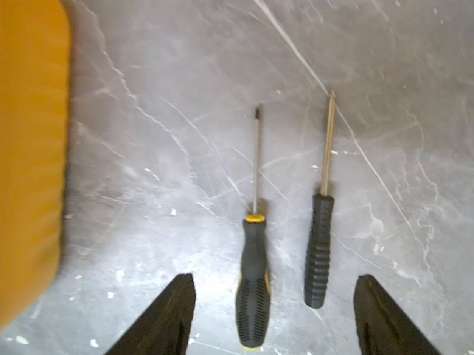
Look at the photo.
> What's the left-right separation from the fingertips to the box near <29, 112> in centimetres? Roughly is fine. Answer in a sentence.
The lateral move that lines the hand up with the box near <29, 112> is 14 centimetres to the left.
> What's the depth to the box near <29, 112> in centimetres? Roughly is fine. Tell me briefly.
The scene depth at the box near <29, 112> is 15 centimetres.
> remaining gripper advance to the black-and-yellow screwdriver near <253, 287> in centimetres? Roughly is fine. Answer in a sentence.
The black-and-yellow screwdriver near <253, 287> lies ahead of the gripper tips, along the gripper axis, by 5 centimetres.
> What up/down adjustment of the end effector, in its own frame, centers it on the box near <29, 112> in centimetres? Roughly is fine. Answer in a sentence.
To bring the jaws onto the box near <29, 112> vertically in the wrist view, the gripper should travel 4 centimetres up.
> Give the horizontal offset in the image from the fingertips to the black-and-yellow screwdriver near <253, 287>. I need it in centimetres. Roughly is fine. Answer in a sentence.
Seen from the wrist camera, the black-and-yellow screwdriver near <253, 287> is offset from the fingertips by 1 centimetre to the left.
> Is moving up or moving down in the wrist cam view what aims the gripper at the black-and-yellow screwdriver near <253, 287>? Answer in a sentence.
In the wrist camera frame, the gripper points at the black-and-yellow screwdriver near <253, 287> by going down.
